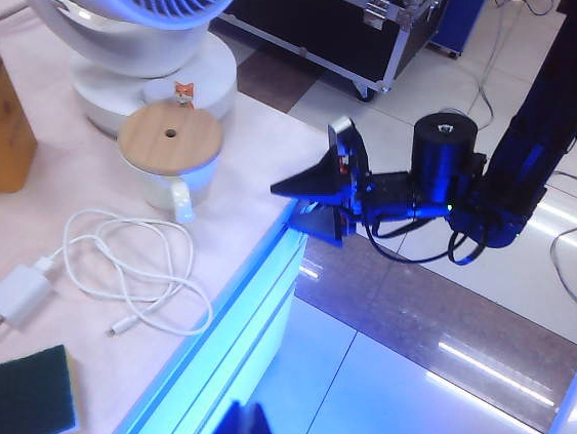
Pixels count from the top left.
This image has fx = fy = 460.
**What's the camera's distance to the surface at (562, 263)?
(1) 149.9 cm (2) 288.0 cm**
1

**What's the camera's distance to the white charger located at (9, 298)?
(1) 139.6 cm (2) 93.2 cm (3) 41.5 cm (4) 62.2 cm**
3

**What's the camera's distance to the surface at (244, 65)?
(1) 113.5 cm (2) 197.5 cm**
2

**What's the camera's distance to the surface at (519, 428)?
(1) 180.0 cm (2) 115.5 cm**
2

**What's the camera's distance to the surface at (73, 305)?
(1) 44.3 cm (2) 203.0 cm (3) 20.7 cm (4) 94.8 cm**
1

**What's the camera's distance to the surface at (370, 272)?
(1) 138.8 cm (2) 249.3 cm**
1

